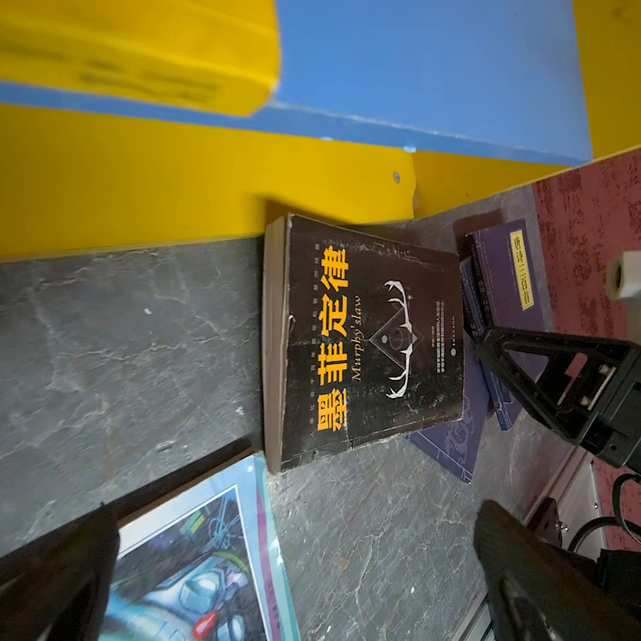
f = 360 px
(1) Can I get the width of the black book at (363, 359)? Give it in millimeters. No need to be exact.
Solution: around 144 millimeters
